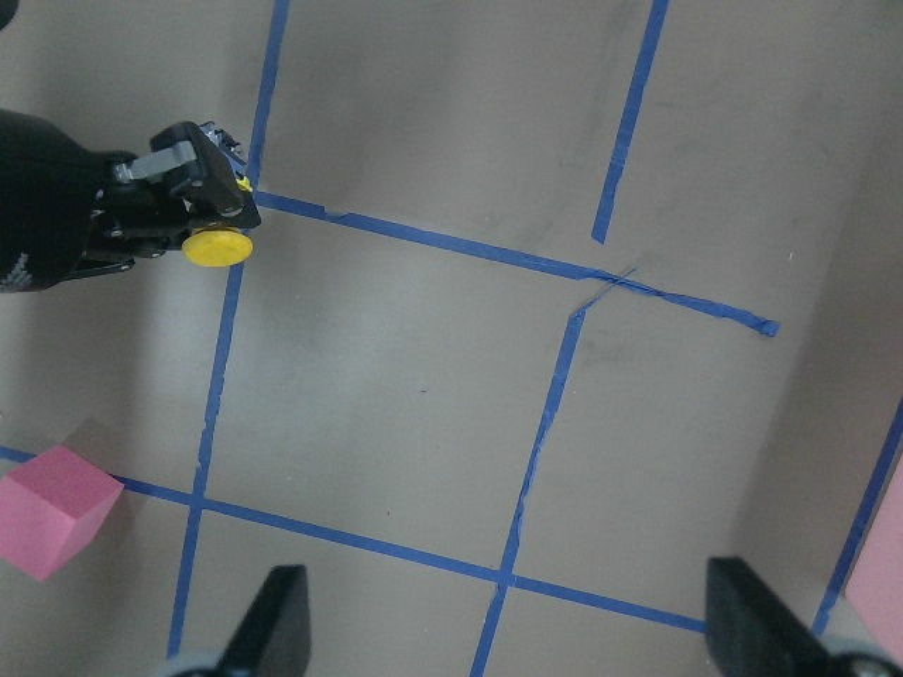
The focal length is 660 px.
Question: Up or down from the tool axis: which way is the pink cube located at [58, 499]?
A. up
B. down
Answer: B.

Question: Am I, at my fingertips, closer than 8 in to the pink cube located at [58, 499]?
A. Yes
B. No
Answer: B.

